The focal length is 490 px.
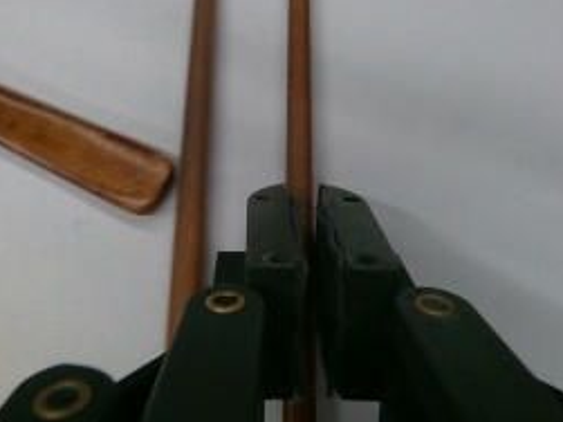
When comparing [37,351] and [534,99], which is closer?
[37,351]

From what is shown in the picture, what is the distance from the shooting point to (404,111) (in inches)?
4.97

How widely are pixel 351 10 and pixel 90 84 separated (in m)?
0.074

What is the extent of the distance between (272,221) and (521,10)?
4.03 inches

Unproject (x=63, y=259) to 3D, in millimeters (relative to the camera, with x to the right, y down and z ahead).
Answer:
(-51, 11, 113)

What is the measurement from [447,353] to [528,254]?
70mm

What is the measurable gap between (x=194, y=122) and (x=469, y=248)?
74 mm

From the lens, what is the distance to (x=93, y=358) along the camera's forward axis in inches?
4.21

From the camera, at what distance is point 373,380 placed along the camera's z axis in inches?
3.03

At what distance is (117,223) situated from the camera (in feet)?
0.381

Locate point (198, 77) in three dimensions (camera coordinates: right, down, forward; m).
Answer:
(-0.022, -0.035, 0.127)

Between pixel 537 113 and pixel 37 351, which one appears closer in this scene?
pixel 37 351

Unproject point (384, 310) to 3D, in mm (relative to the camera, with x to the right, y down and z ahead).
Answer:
(15, 15, 74)

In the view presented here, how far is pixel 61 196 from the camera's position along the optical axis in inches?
4.64

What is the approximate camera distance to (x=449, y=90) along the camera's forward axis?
0.128 meters

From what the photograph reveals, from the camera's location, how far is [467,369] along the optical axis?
0.188ft

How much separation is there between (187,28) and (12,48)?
0.049m

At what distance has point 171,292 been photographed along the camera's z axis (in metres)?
0.111

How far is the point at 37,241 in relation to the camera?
0.114 meters

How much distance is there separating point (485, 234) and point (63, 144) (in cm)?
10.5
